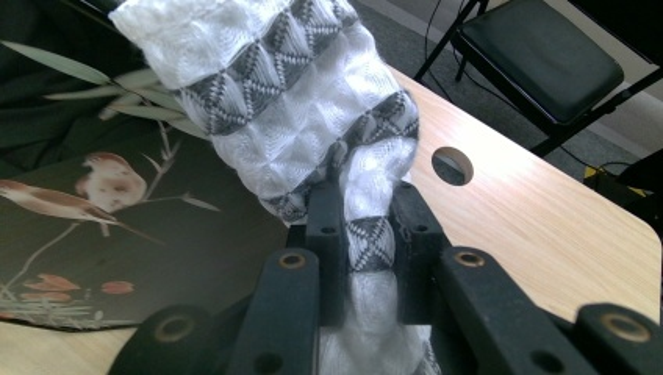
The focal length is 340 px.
Q1. The cloth seen at (288, 102): more than 200 mm from the lens or not?
A1. No

Q2. Please tell me the depth of the point at (507, 102) as seen from the camera.
A2. 1383 mm

Q3. Please tell me the depth of the point at (482, 88) as seen from the camera.
A3. 1402 mm

Q4. From the camera's viewpoint, is the point at (626, 135) closer in than the point at (560, 207)?
A4. No

Q5. how far is the point at (607, 119) from the cloth seen at (288, 102) in real life
A5. 1807 mm

Q6. Quick one: the point at (540, 241) nearer the lens than the point at (607, 119)?
A6. Yes

Q7. Camera distance of the point at (543, 211)?
A7. 374 mm

